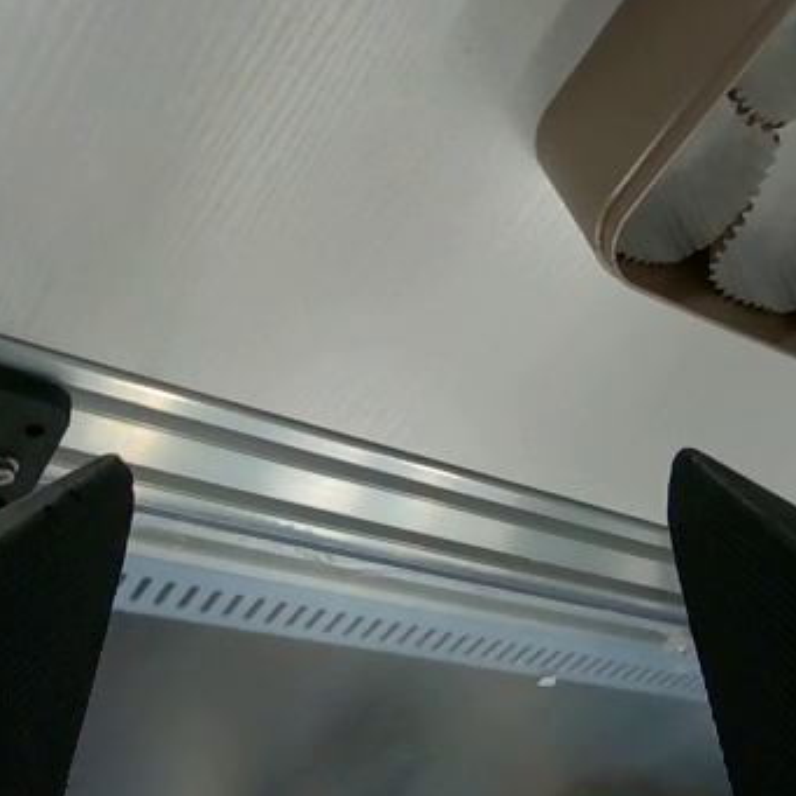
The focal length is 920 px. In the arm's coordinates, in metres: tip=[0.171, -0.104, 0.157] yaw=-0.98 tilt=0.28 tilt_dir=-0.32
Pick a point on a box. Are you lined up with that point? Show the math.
Box: at (668, 80)
Spot straight below the gripper: (278, 73)
Error right in the picture ≈ 0.099 m
Error up in the picture ≈ 0.006 m
Picture right, in the arm's axes = (cos(yaw), sin(yaw)) = (cos(-0.98), sin(-0.98)) = (0.557, -0.830)
Picture up, in the arm's axes = (-sin(yaw), cos(yaw)) = (0.830, 0.557)
Move = error right × picture right + error up × picture up = 0.099 × (0.557, -0.830) + 0.006 × (0.830, 0.557) = (0.060, -0.079) m
Goal = tip + move = (0.171, -0.104) + (0.060, -0.079) = (0.231, -0.183) m
Distance to move = √(0.060² + (-0.079)²) = 0.099 m
Lined up (within 0.02 m)? 0.099 ≥ 0.02, so no
